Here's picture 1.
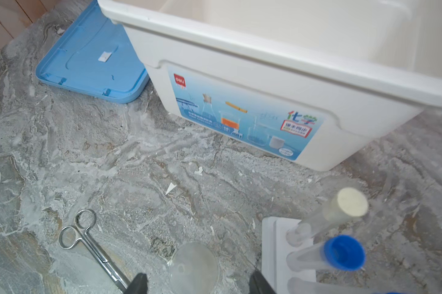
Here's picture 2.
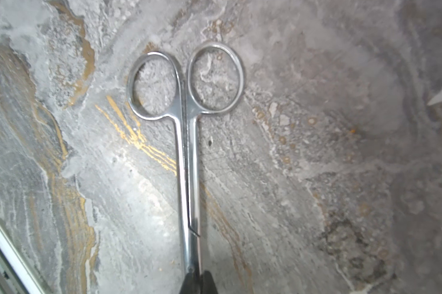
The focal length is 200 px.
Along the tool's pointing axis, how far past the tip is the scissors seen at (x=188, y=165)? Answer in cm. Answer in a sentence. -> Moving straight along its axis, the tool tip reaches the level of the scissors seen at (x=188, y=165) after 3.1 centimetres.
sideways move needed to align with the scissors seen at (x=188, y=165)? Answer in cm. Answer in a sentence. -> The sideways correction needed to align the end effector with the scissors seen at (x=188, y=165) is 0.3 centimetres to the left.
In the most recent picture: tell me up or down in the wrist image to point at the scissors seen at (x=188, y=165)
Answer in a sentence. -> For the jaws to point directly at the scissors seen at (x=188, y=165), the camera frame direction is up.
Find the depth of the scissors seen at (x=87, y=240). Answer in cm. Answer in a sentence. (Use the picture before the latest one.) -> From the lens, the scissors seen at (x=87, y=240) is about 28.0 centimetres away.
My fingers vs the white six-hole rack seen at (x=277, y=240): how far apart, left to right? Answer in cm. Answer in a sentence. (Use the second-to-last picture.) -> The sideways correction needed to align the end effector with the white six-hole rack seen at (x=277, y=240) is 8.5 centimetres to the right.
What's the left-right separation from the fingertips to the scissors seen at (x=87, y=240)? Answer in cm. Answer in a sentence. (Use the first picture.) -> With respect to the gripper tips, the lateral displacement of the scissors seen at (x=87, y=240) is 14.8 centimetres to the left.
